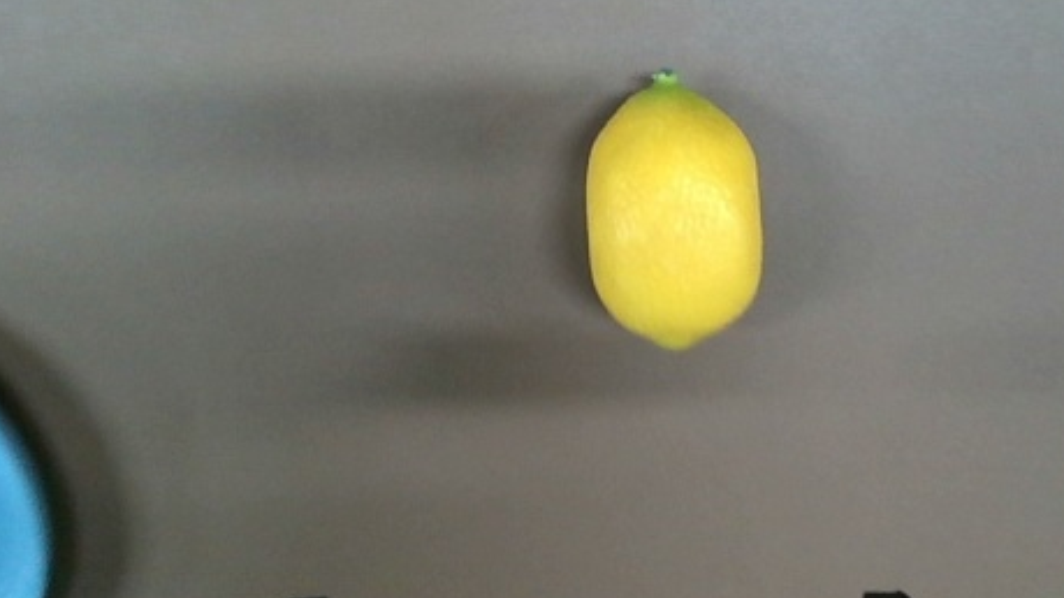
the lemon est. width: 2.1 inches
the lemon real-world length: 3.7 inches
